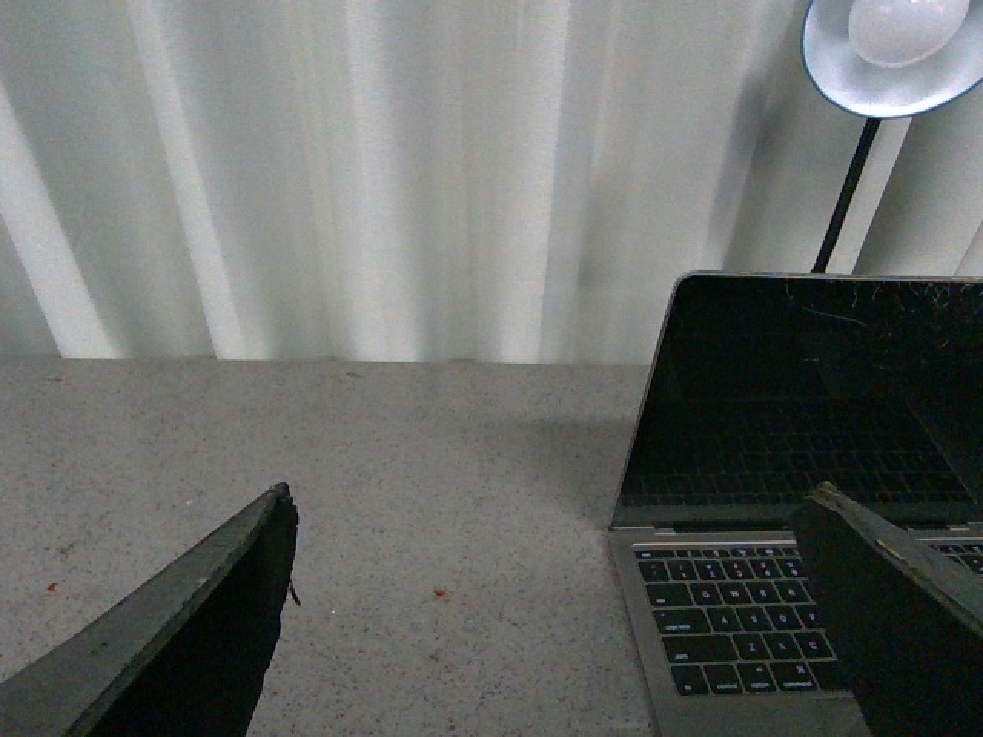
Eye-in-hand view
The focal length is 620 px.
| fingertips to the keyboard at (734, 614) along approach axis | 6.8 inches. |
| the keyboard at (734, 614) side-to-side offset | Right by 5.5 inches. |
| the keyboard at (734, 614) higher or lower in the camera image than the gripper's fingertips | Lower. |
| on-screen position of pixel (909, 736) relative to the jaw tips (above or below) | Below. |
